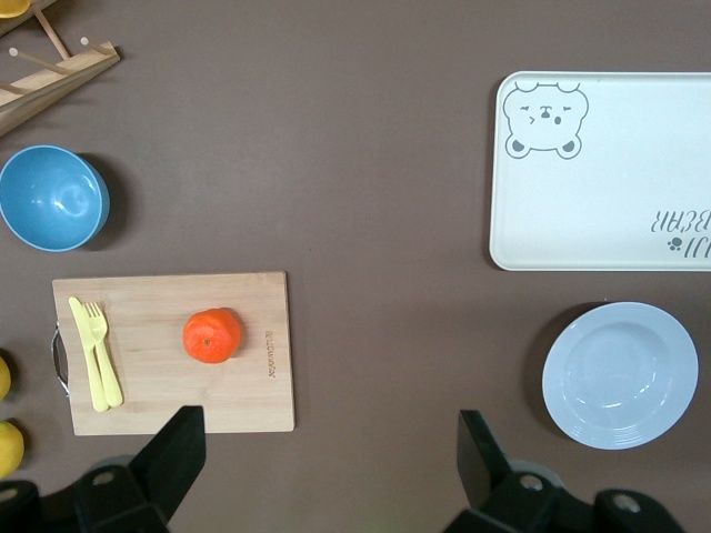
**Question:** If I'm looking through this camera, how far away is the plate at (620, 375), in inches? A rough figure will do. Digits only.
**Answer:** 25

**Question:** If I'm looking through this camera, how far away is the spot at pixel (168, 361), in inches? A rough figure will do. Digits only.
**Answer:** 24

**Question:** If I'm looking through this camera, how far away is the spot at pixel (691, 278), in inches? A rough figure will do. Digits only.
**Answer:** 24

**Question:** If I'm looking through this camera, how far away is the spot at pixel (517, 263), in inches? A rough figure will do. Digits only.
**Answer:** 24

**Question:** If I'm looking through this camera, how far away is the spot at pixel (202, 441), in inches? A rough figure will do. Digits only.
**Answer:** 6

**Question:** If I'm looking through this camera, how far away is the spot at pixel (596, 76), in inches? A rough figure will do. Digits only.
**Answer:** 22

